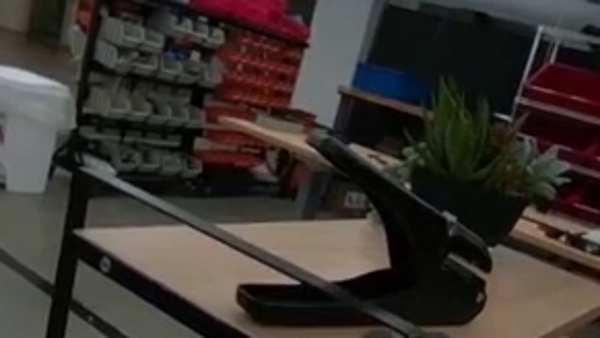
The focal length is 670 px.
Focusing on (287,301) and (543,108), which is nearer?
(287,301)

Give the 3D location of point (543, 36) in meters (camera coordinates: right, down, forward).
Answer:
(1.622, -0.877, 4.452)

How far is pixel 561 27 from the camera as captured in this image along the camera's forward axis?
443.9 centimetres

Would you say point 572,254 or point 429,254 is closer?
point 429,254

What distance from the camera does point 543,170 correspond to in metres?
0.547

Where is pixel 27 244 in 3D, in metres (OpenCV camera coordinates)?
(-1.061, 0.303, 2.687)

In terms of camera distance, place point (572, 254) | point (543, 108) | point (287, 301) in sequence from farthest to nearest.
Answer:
point (543, 108) > point (572, 254) > point (287, 301)

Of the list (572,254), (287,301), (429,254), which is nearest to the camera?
(287,301)

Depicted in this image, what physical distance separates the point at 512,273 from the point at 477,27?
431.2 cm

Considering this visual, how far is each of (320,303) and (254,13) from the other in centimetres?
407.6

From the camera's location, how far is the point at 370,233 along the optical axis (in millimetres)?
508

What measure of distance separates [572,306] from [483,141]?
145 millimetres

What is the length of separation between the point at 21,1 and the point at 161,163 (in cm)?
154.9

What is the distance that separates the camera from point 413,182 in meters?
0.561

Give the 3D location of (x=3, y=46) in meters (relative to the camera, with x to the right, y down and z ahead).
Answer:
(-1.957, -0.792, 4.723)

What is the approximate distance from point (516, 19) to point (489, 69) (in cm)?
36.3

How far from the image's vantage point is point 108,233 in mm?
364

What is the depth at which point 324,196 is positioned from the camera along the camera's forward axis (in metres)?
3.779

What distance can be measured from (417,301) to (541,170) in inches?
10.12

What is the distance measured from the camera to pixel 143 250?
0.349 meters

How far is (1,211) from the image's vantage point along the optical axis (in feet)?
9.811

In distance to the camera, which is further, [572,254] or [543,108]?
[543,108]

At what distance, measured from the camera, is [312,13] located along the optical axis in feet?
15.483
